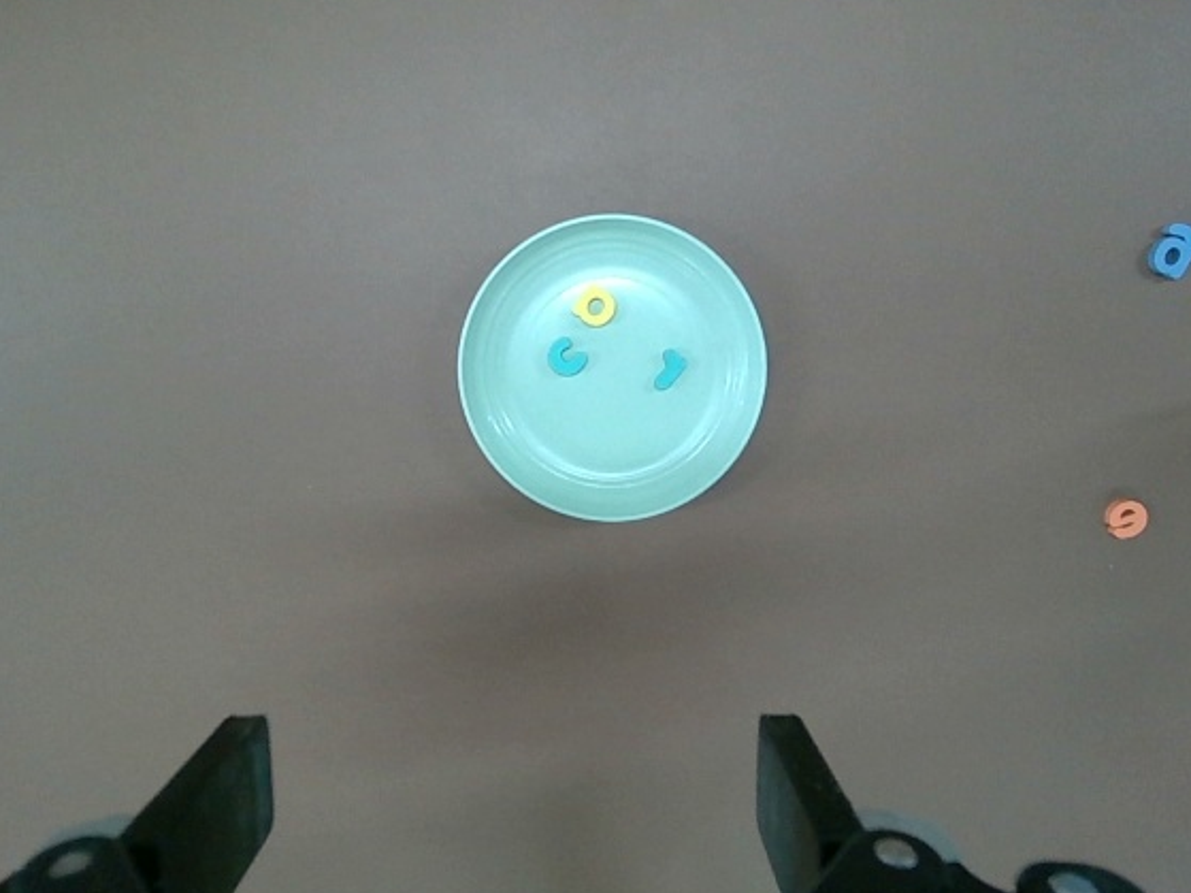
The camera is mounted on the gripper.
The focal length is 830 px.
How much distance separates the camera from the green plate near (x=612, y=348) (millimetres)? 545 millimetres.
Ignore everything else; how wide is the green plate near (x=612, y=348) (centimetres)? Approximately 19.6 centimetres.
